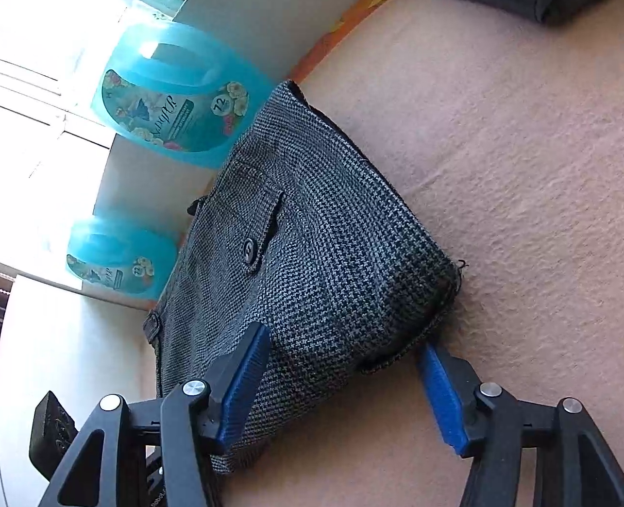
Camera-to-point at 144,383 range?
About 535 mm.

What's the depth to the point at 501,313?
It's 94 mm away.

Is it the point at 565,329 or the point at 450,91 that's farther from the camera?
Probably the point at 450,91.

If I'm looking through this camera, how far away is the point at 495,343?
About 92 mm.

In this photo, does the point at 138,359 lie less than 470 mm from the point the shot was taken from?
no

how far away is the point at 488,329 from the camera in this shot
It's 96 mm away.

